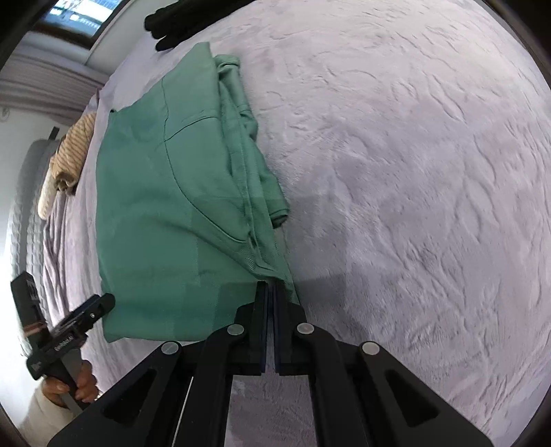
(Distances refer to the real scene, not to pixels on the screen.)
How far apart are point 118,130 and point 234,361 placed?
0.303 metres

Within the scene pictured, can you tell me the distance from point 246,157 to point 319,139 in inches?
2.00

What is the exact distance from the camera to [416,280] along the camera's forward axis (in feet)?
0.266

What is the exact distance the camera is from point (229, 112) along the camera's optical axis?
0.153 meters

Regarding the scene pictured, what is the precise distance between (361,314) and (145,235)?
0.546 ft

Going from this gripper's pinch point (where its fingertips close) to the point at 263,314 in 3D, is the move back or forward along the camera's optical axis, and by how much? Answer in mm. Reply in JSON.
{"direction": "back", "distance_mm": 44}

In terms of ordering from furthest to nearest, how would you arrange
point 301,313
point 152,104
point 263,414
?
point 152,104
point 263,414
point 301,313

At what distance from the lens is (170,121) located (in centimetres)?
15.7

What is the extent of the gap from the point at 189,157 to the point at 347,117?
11.2 centimetres

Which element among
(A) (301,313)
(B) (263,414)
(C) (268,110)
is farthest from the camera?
(C) (268,110)

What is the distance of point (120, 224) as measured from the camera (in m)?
0.176

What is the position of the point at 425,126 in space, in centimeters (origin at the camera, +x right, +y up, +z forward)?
(8.4, 5.9, 8.1)

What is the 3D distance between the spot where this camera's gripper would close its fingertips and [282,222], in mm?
44

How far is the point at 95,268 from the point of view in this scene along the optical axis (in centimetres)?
32.4

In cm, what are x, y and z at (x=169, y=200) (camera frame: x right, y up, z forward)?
(-7.5, 2.5, 14.5)

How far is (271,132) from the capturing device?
0.140 m

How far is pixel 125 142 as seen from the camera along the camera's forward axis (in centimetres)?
19.2

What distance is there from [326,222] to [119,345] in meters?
0.400

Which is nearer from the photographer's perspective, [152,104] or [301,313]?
[301,313]

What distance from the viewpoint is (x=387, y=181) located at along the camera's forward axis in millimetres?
95

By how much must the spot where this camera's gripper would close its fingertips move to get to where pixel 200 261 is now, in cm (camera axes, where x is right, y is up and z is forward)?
(-4.6, 1.9, 0.1)

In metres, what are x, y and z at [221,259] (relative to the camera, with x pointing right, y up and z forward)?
(-0.030, -0.015, 0.126)

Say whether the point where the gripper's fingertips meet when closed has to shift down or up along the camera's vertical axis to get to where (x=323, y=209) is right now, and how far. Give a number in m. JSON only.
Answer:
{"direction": "up", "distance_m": 0.050}

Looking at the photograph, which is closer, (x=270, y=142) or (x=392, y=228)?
(x=392, y=228)

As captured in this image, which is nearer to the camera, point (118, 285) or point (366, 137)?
point (366, 137)

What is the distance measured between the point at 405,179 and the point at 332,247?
0.053 m

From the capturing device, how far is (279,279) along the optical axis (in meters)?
0.117
